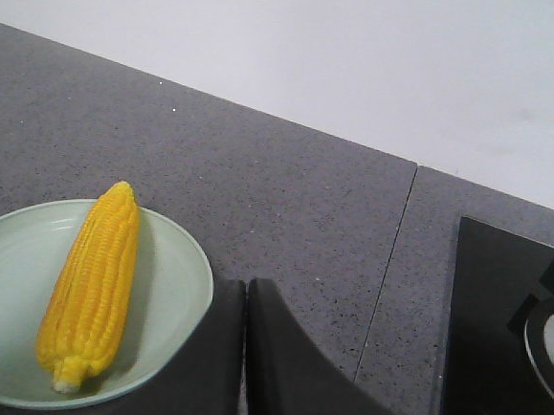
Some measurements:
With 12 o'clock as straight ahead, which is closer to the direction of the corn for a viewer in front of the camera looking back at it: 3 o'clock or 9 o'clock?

3 o'clock

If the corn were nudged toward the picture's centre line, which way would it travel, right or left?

right

